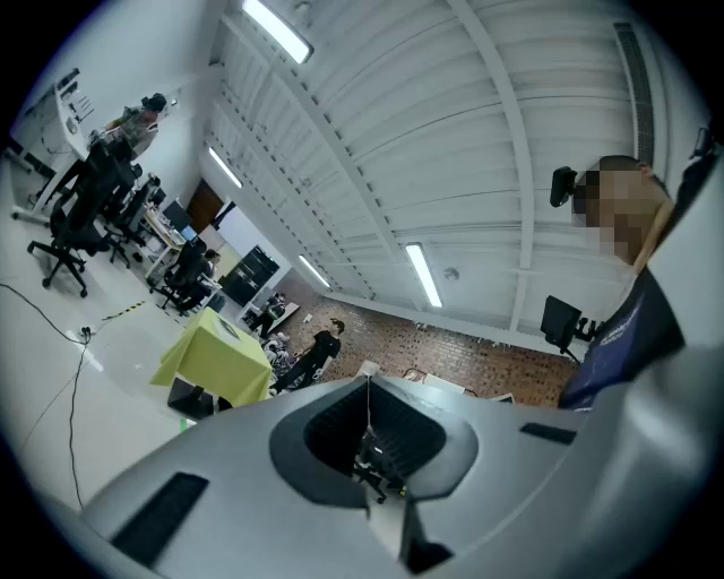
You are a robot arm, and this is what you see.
The distance from the camera to the surface at (232,338) is 0.95m.
The estimated depth of the surface at (480,299) from the camera is 2.37m.
The surface at (363,372) sits 2.74m from the camera.
